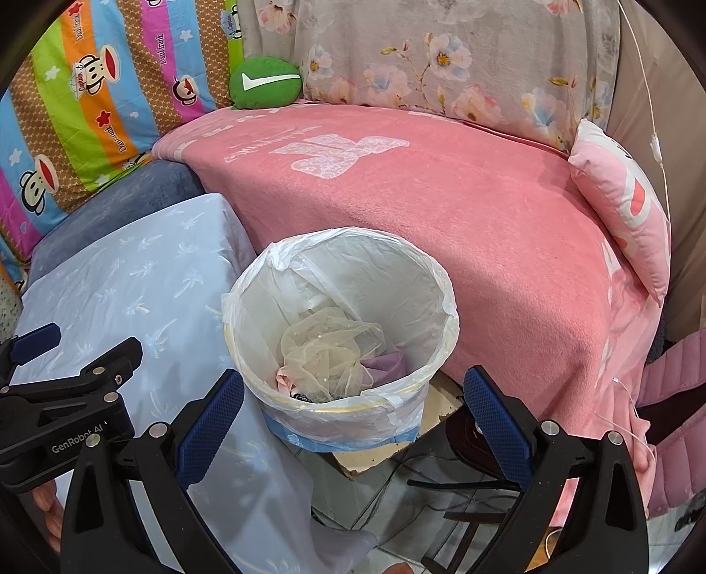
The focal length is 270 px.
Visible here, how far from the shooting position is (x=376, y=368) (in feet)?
1.232

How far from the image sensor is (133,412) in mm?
194

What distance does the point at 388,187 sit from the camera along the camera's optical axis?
0.394 meters

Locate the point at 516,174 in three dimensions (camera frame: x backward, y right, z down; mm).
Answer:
(-445, 327, -248)

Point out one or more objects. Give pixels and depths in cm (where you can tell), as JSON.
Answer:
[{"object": "pink blanket", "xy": [463, 199], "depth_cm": 37.4}, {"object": "green cushion", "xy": [266, 83], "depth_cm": 90.6}, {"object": "pink pillow", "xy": [627, 212]}, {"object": "bin", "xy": [433, 283], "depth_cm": 30.9}, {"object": "lilac cloth", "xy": [388, 364], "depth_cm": 37.9}, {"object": "grey flowered cover", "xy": [441, 66]}]

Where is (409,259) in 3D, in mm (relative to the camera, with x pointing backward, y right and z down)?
(-336, 68, -47)

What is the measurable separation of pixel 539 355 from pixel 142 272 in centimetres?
57.3

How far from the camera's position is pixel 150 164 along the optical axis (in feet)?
2.520

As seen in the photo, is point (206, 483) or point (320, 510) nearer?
point (206, 483)

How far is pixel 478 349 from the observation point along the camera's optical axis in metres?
0.338

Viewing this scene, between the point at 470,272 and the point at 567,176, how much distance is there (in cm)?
50.0

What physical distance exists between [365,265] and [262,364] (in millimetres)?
194

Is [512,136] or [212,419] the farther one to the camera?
[512,136]

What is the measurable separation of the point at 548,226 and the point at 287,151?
0.508m

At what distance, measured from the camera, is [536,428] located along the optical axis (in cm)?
6.4

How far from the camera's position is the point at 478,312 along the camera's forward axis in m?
0.312

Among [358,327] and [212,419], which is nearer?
[212,419]

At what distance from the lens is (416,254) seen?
324mm
